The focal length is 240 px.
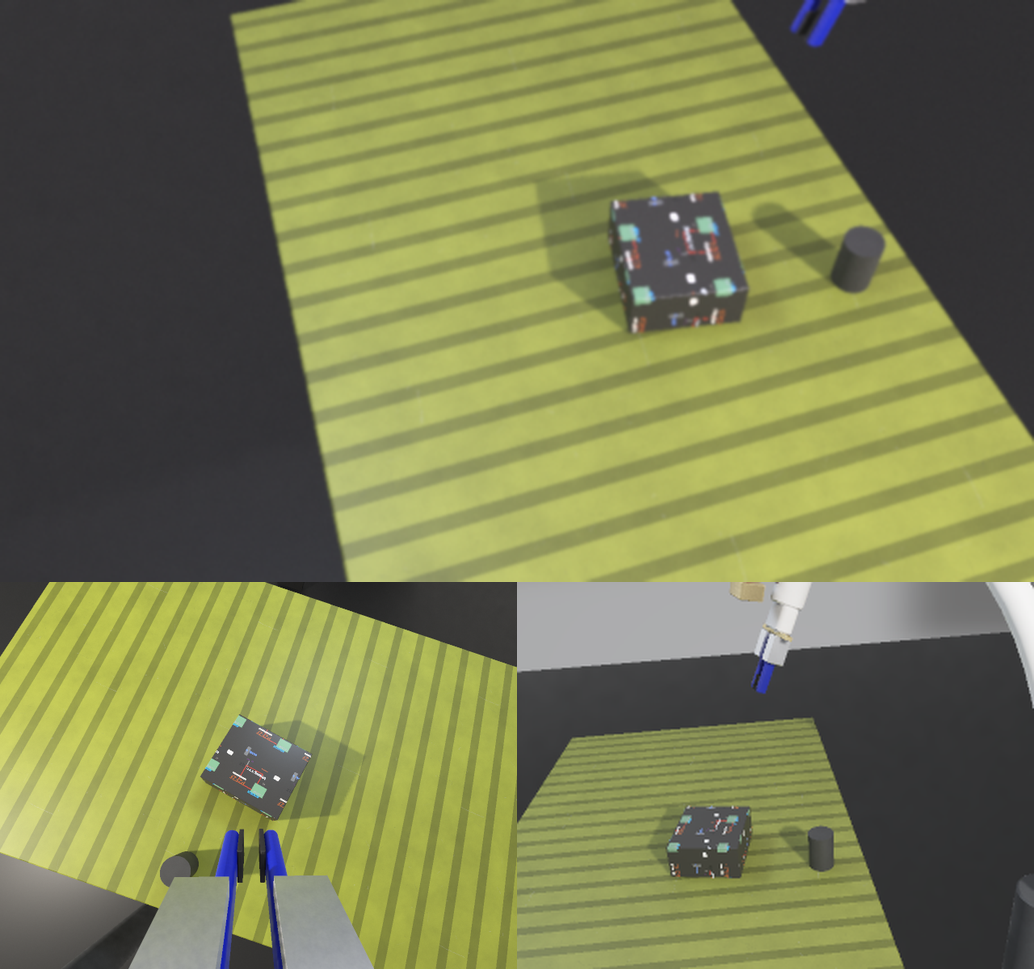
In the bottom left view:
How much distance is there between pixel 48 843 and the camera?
1.269 ft

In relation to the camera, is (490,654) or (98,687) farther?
(490,654)

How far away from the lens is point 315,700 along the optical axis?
1.528ft

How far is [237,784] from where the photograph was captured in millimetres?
365

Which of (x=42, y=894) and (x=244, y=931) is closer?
(x=244, y=931)

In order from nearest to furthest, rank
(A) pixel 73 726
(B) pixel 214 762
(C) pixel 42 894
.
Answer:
1. (B) pixel 214 762
2. (A) pixel 73 726
3. (C) pixel 42 894

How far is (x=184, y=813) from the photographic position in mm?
409

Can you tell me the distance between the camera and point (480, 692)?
1.613 feet

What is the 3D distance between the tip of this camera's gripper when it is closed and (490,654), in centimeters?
217.4

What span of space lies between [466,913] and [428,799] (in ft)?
0.63

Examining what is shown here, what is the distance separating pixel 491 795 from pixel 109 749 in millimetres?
692

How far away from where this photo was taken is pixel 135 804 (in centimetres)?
40.7

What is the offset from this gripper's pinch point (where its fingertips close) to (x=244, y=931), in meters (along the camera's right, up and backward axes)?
(-0.017, -0.206, -0.247)

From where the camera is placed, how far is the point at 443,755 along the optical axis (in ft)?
1.51

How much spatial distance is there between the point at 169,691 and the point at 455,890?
0.61 metres

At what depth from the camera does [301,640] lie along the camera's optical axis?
490 millimetres

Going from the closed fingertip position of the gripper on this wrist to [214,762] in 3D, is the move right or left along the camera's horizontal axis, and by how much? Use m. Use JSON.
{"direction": "left", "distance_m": 0.064}

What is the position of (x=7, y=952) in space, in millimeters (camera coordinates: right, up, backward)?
(-1091, -769, -1060)

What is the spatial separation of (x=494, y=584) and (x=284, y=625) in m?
2.17

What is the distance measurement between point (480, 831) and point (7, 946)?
1740mm

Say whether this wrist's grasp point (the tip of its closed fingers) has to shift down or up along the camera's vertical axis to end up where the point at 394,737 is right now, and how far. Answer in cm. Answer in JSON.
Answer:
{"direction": "up", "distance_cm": 10.8}

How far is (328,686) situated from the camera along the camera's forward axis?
18.63 inches

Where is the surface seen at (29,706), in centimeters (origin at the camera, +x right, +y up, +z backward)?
(-40.2, 12.1, -42.9)

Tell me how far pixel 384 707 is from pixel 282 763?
25.3 cm

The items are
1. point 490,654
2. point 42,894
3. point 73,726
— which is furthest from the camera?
point 490,654

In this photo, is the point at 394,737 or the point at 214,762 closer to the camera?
the point at 214,762

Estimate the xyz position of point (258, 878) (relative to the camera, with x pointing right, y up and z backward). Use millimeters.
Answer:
(1, -168, -395)
